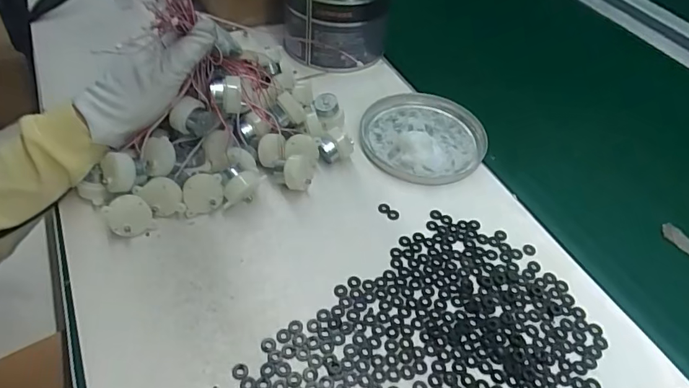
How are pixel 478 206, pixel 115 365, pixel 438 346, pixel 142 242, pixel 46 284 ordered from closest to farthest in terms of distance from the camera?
pixel 115 365 → pixel 438 346 → pixel 142 242 → pixel 478 206 → pixel 46 284

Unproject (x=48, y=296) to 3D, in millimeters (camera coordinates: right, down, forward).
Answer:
(-320, 111, 510)

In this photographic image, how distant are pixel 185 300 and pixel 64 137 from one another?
15.8cm

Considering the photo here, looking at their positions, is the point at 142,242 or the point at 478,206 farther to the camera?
the point at 478,206

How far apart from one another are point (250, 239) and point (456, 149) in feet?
0.76

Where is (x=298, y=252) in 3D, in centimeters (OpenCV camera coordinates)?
(-3.8, 4.8, 39.1)

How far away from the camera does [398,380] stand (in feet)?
1.07

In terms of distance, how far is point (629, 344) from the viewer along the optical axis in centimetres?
35.6

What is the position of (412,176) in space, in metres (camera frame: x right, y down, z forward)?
(0.065, -0.016, 0.455)

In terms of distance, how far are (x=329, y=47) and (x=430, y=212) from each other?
23.7 centimetres

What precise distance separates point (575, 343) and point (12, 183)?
444 mm

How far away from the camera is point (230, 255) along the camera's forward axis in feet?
1.26

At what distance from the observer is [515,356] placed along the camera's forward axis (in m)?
0.34

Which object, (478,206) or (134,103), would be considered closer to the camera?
(134,103)

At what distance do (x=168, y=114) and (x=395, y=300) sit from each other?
24.2 centimetres

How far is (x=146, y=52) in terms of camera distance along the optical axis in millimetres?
373

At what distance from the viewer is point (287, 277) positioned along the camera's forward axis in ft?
1.23

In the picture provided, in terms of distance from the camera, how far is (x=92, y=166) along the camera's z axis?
15.05 inches

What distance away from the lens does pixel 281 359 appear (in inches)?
12.98

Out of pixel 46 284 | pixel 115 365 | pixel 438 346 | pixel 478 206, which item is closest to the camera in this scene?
pixel 115 365

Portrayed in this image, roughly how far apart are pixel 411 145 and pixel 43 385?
38.9 centimetres

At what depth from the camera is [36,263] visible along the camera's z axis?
0.52 metres
